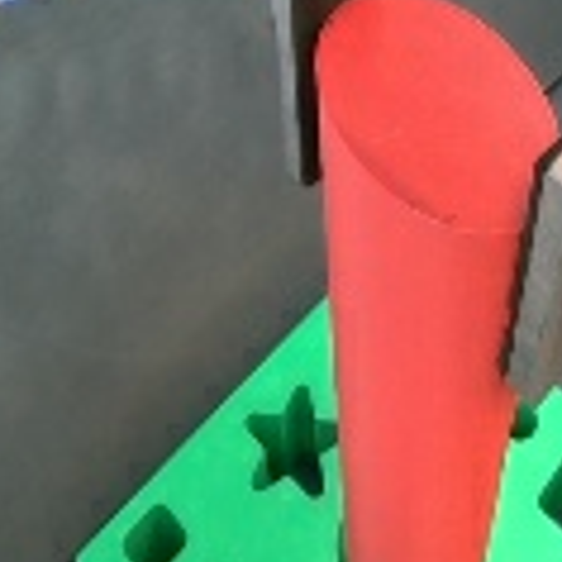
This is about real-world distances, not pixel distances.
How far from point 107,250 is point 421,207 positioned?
1.121 ft

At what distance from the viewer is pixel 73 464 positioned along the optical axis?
42.9cm

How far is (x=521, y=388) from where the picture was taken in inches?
5.44

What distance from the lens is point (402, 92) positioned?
13.8 cm

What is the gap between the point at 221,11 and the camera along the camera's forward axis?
0.478m

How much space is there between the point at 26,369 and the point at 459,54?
332mm

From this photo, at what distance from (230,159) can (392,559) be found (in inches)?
12.49

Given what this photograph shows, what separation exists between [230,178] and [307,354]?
0.108m

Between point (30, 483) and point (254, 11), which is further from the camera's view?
point (254, 11)

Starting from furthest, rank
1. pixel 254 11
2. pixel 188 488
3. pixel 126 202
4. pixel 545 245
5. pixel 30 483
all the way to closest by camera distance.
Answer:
pixel 254 11
pixel 126 202
pixel 30 483
pixel 188 488
pixel 545 245

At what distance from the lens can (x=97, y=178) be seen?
44.3cm

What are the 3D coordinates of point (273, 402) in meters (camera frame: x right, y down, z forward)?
(-0.003, 0.050, 0.411)

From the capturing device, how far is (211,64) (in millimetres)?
476

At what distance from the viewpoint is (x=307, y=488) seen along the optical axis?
43.8cm

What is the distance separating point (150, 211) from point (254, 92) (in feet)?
0.299

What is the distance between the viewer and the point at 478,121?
13.5 cm

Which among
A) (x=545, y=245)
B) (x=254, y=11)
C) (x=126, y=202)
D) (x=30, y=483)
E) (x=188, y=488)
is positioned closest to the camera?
(x=545, y=245)

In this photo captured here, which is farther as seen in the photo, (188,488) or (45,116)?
(45,116)

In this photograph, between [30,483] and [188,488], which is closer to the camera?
[188,488]

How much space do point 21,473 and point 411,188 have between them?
344 mm

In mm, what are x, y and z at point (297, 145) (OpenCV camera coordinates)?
(4, -21, 161)

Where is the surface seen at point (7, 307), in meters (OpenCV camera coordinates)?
(-0.143, 0.012, 0.418)

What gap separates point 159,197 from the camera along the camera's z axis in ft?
1.510
